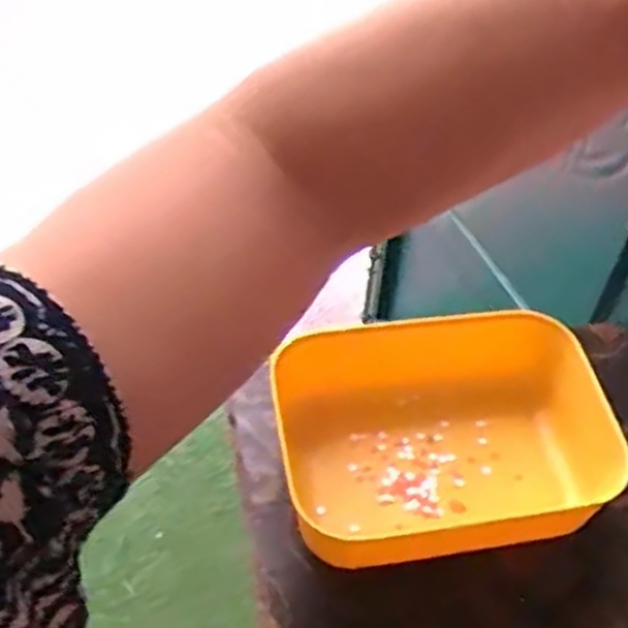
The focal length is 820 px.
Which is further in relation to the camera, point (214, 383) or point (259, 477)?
point (259, 477)

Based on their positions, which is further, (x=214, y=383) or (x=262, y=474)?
(x=262, y=474)

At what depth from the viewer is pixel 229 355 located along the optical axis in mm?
282

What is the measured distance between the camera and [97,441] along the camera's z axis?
24.1cm

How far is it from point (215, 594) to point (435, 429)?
85.3cm

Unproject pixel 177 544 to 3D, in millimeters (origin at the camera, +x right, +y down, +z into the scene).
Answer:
(-218, 371, 1299)

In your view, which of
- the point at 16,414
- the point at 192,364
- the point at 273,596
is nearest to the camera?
the point at 16,414

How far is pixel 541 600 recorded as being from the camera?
1.466 ft

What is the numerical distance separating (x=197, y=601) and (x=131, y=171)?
107.5 cm

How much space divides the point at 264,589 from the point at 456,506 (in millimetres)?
122

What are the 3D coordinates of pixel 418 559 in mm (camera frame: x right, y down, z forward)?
(58, 136, 443)

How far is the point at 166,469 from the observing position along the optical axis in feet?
4.414

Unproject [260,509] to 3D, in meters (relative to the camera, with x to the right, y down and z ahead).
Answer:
(-0.031, 0.117, 0.482)

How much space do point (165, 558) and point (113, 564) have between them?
8.5 cm

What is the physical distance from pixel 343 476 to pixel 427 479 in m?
0.051

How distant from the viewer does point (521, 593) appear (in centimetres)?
44.8

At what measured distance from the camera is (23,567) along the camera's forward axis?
224 mm

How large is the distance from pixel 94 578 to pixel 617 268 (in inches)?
33.95

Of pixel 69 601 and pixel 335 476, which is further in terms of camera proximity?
pixel 335 476

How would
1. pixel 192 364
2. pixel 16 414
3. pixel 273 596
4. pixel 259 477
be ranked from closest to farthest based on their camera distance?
pixel 16 414 < pixel 192 364 < pixel 273 596 < pixel 259 477

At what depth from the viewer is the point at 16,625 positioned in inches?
8.66

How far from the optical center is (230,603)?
1246mm

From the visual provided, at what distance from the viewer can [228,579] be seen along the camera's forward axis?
1.267 meters
